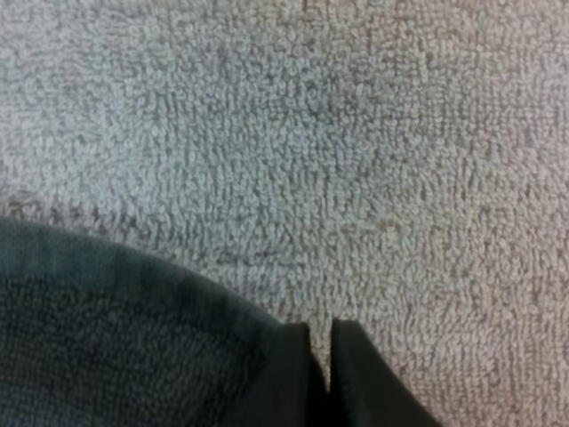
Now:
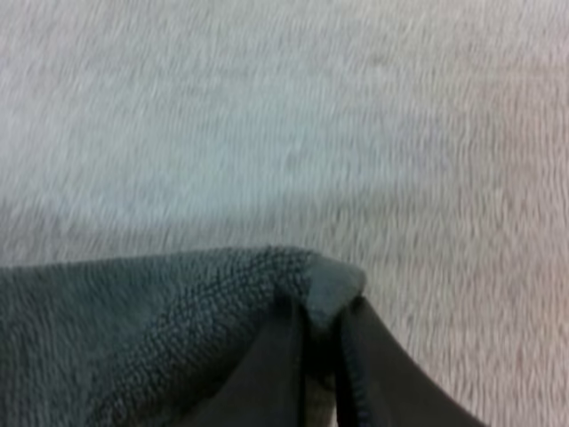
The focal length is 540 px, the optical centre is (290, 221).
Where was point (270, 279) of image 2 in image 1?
moved
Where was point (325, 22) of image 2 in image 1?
out of view
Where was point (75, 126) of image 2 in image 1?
out of view
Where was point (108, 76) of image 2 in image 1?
out of view
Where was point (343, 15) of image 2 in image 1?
out of view
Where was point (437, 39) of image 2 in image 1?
out of view
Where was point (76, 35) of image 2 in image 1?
out of view
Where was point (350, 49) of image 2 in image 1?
out of view
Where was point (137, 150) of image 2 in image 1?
out of view
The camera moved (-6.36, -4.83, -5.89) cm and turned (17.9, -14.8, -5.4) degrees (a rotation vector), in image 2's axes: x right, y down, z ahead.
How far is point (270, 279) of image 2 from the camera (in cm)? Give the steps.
Same point in image 1: it moved, so can't triangulate
Estimated depth ≈ 12.8 cm
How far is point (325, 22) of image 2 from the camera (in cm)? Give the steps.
Same point in image 1: out of view, so can't triangulate
Estimated depth ≈ 24.0 cm
